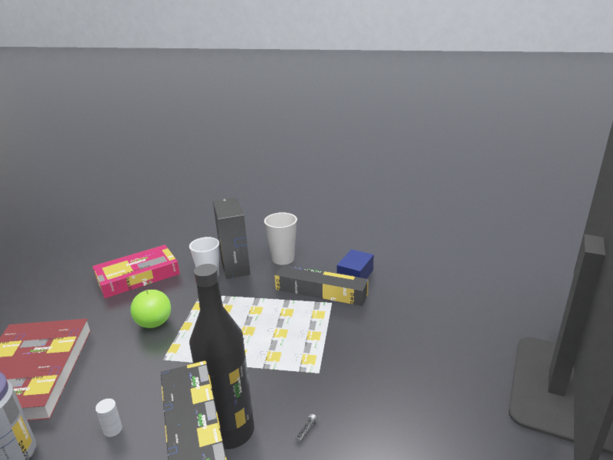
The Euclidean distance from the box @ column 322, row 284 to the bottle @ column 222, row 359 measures 0.426m.
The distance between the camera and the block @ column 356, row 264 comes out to 1.127m.
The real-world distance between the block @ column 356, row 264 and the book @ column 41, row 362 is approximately 0.654m.
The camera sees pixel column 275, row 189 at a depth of 1.627m.
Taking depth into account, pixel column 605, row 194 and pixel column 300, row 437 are 0.614m apart.
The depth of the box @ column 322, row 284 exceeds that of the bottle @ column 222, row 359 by 0.395m.
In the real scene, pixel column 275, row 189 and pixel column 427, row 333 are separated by 0.803m, point to point.
